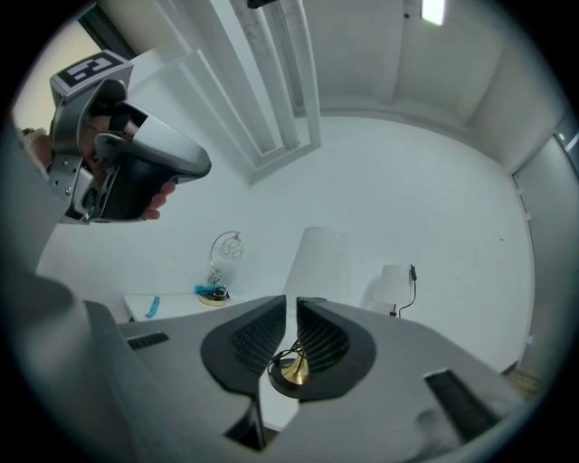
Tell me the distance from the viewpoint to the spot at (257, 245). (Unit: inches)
35.0

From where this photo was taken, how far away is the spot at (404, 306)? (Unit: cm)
41.8

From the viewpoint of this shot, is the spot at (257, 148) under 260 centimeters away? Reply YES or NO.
YES

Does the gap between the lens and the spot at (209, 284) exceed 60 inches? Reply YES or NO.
NO

